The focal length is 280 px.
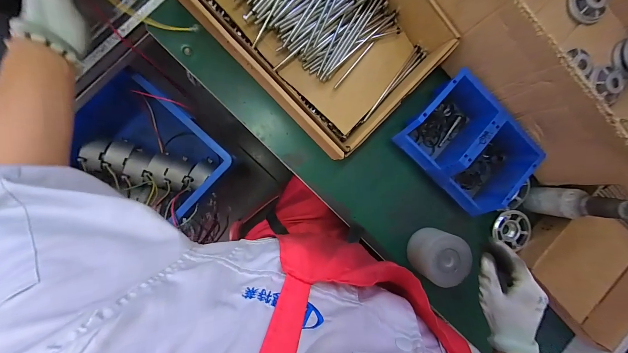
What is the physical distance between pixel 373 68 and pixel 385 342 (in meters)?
0.400

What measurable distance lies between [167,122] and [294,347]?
2.215 feet

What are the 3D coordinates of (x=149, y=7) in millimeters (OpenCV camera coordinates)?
(-264, -270, 442)

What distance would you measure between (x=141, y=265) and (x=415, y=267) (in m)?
0.434

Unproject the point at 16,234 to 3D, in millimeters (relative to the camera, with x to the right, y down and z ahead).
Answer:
(-232, 46, 216)

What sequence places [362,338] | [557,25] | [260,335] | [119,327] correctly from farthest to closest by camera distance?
[557,25], [362,338], [260,335], [119,327]

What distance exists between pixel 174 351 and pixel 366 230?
38.2 centimetres

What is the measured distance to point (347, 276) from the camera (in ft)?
0.894

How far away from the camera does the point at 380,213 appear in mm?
511

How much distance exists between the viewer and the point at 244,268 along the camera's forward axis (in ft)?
0.834

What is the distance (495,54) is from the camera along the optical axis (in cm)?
42.2

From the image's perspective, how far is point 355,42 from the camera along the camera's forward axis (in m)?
0.439

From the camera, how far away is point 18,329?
0.161 meters

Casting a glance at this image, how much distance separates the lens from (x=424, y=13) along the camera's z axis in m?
0.441

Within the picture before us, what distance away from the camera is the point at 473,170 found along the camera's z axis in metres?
0.533

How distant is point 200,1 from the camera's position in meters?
0.373

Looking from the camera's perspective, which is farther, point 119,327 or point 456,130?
point 456,130

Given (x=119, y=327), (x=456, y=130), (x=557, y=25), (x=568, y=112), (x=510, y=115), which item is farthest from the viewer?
(x=557, y=25)

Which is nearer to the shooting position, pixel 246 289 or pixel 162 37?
pixel 246 289

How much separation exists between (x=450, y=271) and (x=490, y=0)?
1.316 ft

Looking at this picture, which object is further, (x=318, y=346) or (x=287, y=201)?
(x=287, y=201)

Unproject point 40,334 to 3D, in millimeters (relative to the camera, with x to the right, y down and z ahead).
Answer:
(-154, 89, 156)

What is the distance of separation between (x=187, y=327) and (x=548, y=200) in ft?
1.949
